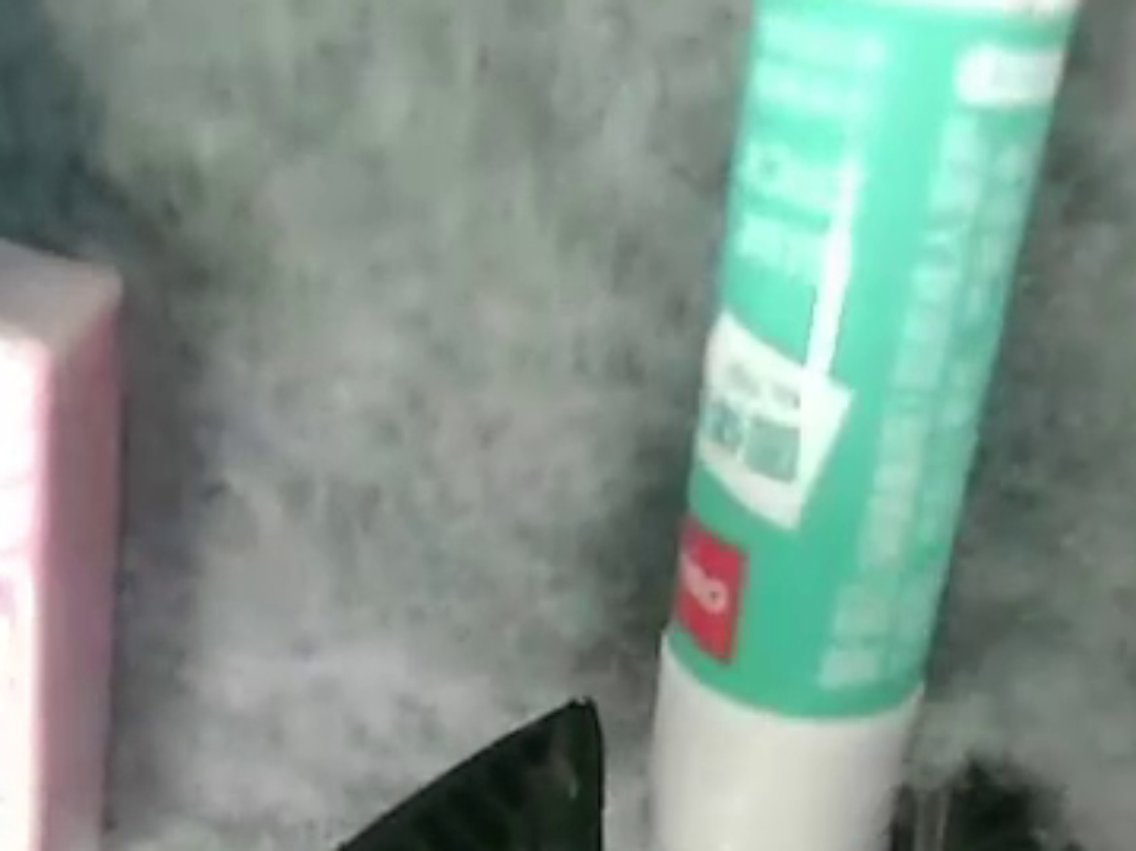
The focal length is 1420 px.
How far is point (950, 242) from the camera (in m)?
0.090
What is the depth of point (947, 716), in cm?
12.3
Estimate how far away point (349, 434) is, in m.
0.113
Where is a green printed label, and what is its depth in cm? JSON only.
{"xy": [893, 118], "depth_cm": 8.6}
